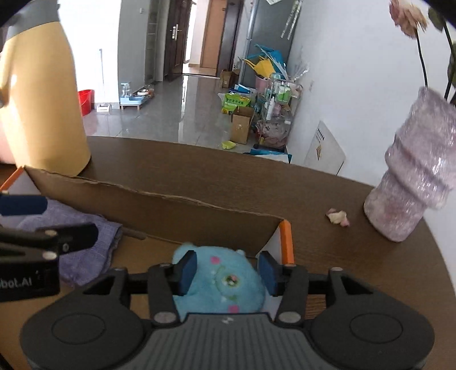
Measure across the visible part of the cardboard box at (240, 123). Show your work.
True span ≈ 16.9 cm
Edges: (231, 122), (250, 126)
Span in the image = √((250 - 231)² + (126 - 122)²) = 19 px
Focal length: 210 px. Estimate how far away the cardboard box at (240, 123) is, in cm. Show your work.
Distance from the camera = focal length · true span / span in the image = 210 · 16.9 / 19 = 186.8 cm
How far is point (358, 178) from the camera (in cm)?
72.5
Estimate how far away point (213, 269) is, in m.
0.17
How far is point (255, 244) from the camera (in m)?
0.20
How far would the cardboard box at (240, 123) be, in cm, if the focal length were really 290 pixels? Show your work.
Distance from the camera = focal length · true span / span in the image = 290 · 16.9 / 19 = 257.9 cm
